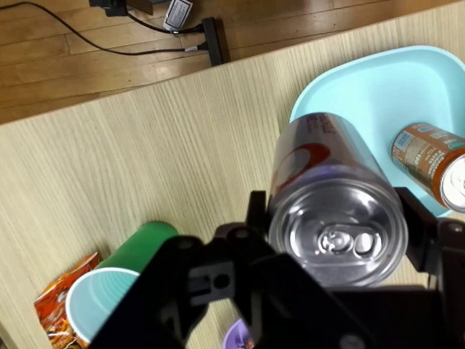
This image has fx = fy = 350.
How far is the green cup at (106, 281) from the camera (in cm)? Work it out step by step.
Physical size ~ 12.7 cm
Endpoints: (71, 325), (155, 222)
Apparent size = sqrt((155 - 71)**2 + (325 - 222)**2) = 133 px
Distance from the camera = focal length * physical size / apparent size = 350 * 12.7 / 133 = 33.4 cm
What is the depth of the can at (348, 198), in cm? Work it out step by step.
Physical size ~ 5.0 cm
Endpoints: (269, 200), (398, 198)
Apparent size = sqrt((398 - 269)**2 + (200 - 198)**2) = 129 px
Distance from the camera = focal length * physical size / apparent size = 350 * 5.0 / 129 = 13.6 cm
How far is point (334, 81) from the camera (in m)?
0.36
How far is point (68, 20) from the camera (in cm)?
101.8
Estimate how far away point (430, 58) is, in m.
0.34
